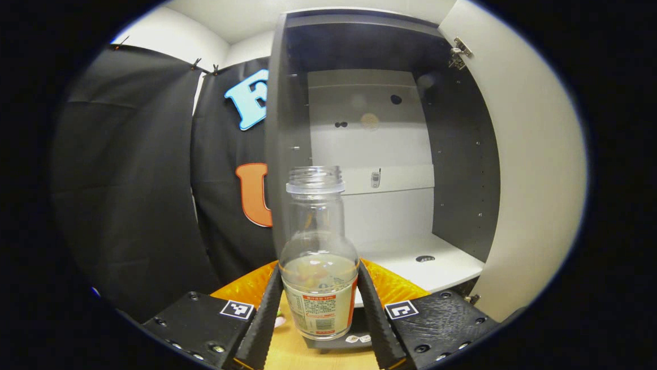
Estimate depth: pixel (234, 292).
About 0.082 meters.
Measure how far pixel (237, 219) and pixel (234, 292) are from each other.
About 0.666 meters.
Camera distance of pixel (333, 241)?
About 0.105 meters.
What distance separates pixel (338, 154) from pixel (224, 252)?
About 0.697 meters.
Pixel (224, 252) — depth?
About 0.676 meters.
